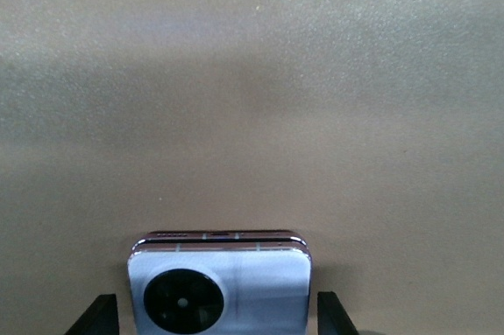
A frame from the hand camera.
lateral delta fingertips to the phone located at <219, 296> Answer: Right 0.1 inches.
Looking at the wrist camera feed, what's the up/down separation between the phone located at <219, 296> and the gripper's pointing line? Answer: Up 0.6 inches.
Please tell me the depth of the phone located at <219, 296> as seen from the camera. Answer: Approx. 5.2 inches.
